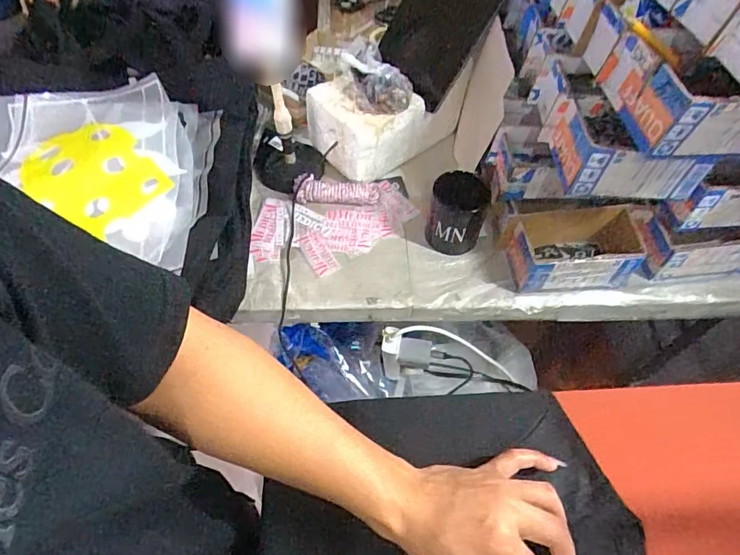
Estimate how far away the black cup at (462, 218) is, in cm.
69.6
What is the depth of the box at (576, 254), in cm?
68.1
